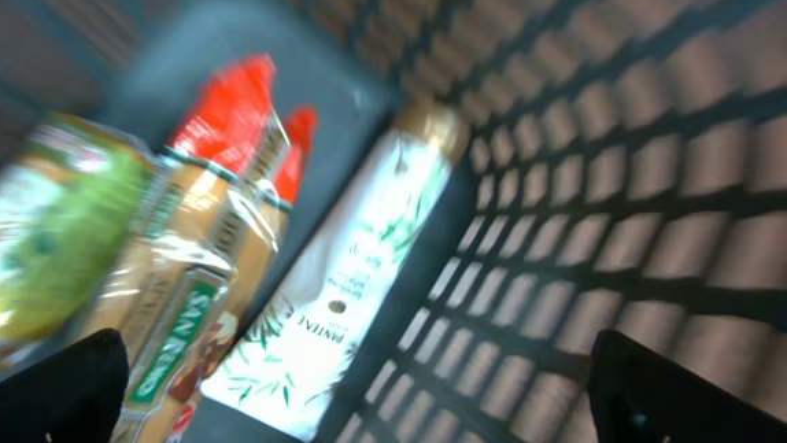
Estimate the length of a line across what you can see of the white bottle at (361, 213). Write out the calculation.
True span ~ 21.1 cm
Edges: (255, 416), (420, 103)
Span in the image = sqrt((420 - 255)**2 + (416 - 103)**2) = 354 px
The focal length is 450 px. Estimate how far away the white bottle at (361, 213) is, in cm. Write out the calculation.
Distance from the camera = focal length * true span / span in the image = 450 * 21.1 / 354 = 26.8 cm
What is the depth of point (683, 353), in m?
0.131
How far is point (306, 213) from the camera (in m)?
0.284
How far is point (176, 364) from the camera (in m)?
0.225
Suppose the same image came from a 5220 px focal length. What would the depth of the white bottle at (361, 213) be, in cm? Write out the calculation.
Distance from the camera = focal length * true span / span in the image = 5220 * 21.1 / 354 = 311.1 cm
